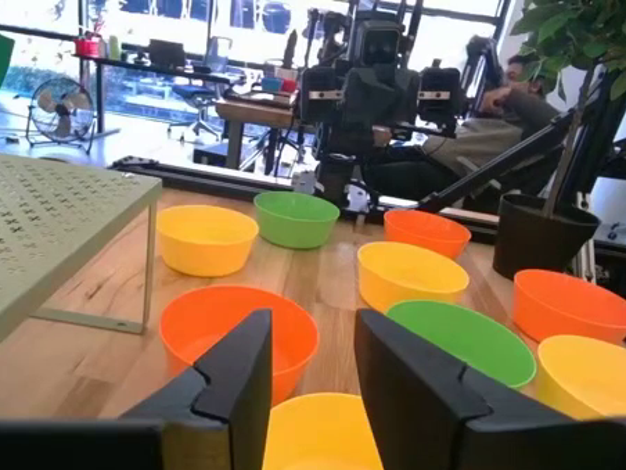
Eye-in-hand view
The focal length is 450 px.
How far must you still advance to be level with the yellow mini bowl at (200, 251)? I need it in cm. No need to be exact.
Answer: approx. 35 centimetres
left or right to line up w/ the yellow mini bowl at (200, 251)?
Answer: left
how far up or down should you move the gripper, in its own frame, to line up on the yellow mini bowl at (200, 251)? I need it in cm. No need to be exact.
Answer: down: 10 centimetres
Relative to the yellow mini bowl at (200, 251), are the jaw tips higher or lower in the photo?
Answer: lower
